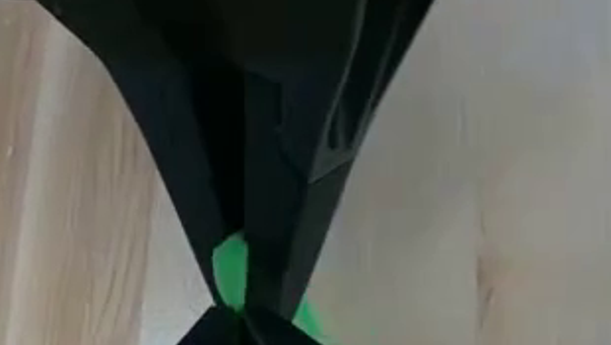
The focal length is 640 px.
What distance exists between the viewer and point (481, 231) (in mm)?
168

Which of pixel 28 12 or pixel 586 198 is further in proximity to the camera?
pixel 28 12

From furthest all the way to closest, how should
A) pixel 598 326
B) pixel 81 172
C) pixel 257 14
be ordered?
pixel 81 172 → pixel 598 326 → pixel 257 14

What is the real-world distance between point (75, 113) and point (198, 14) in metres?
0.108

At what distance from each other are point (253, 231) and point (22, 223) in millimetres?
108

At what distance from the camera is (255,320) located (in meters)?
0.096

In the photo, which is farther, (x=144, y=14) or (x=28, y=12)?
(x=28, y=12)

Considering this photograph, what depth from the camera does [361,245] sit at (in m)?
0.171

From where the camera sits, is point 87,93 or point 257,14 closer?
point 257,14

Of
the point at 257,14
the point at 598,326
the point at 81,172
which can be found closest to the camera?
the point at 257,14

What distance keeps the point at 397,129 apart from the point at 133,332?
3.60 inches

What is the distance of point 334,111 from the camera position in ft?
0.344

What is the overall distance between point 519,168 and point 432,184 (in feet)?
0.068

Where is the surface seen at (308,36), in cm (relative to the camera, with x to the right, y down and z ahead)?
(0.0, -2.0, 9.8)

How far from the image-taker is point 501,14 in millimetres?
182

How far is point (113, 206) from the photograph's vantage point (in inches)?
7.26

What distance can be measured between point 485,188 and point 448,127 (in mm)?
19

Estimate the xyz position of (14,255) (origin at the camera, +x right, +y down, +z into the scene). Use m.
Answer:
(-0.090, 0.025, 0.185)

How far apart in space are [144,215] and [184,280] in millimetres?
23

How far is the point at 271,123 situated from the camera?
0.105m

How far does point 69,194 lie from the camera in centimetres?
18.7

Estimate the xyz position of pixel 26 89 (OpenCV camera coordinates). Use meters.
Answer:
(-0.091, -0.028, 0.199)

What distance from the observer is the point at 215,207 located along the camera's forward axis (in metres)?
0.114
